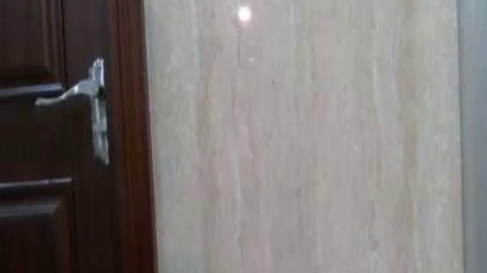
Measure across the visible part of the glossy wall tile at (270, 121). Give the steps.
Physical span ≈ 49.9 cm
Opposite edges: (152, 125), (458, 117)
Apparent span = √((458 − 152)² + (125 − 117)²) = 306 px
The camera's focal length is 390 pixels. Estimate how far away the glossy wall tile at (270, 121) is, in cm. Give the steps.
Depth = focal length × physical span ÷ apparent span = 390 × 49.9 ÷ 306 = 63.6 cm
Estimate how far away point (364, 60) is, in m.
0.638
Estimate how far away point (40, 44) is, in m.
0.749
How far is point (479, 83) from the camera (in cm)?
60.0
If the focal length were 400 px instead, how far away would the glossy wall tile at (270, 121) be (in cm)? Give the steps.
Depth = focal length × physical span ÷ apparent span = 400 × 49.9 ÷ 306 = 65.2 cm
